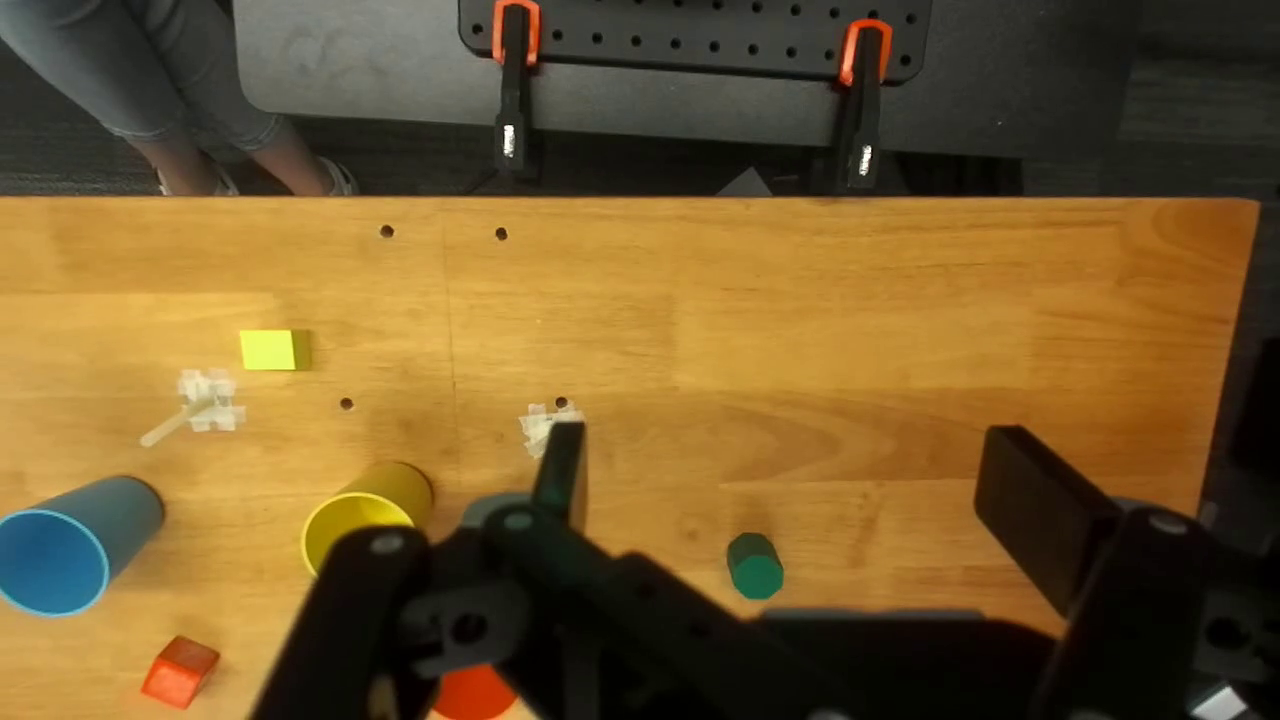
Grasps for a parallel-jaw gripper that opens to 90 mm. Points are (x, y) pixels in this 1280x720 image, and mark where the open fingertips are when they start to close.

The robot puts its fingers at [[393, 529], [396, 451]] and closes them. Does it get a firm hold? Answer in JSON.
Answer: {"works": true}

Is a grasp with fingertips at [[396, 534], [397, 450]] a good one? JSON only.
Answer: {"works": true}

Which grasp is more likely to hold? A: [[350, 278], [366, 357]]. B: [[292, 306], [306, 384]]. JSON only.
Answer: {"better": "B", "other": "misses"}

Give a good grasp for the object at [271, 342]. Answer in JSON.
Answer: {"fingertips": [[256, 384], [307, 297]]}

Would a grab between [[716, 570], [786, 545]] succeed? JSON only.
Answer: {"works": true}

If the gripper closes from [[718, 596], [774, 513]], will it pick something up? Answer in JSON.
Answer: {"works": true}

